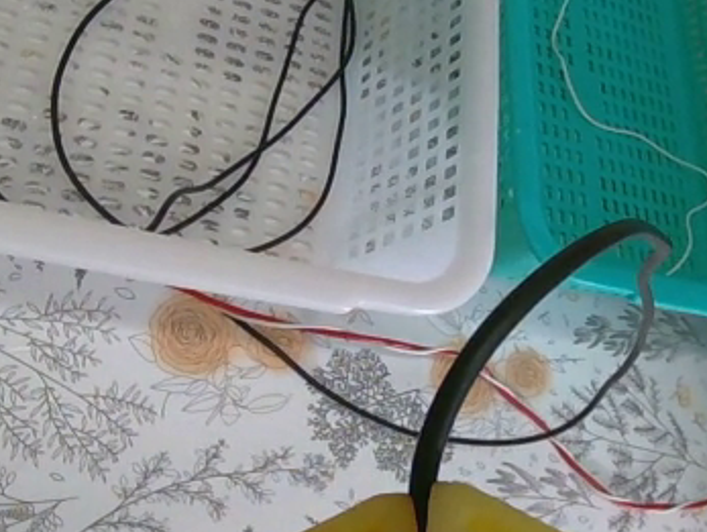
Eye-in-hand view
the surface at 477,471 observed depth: 41.8 cm
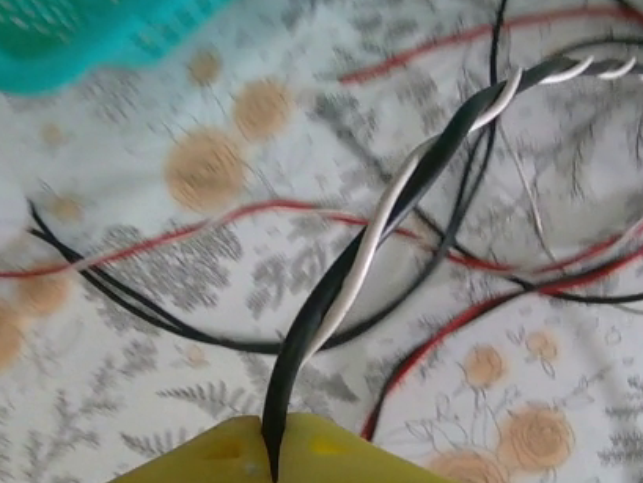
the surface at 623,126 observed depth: 28.6 cm
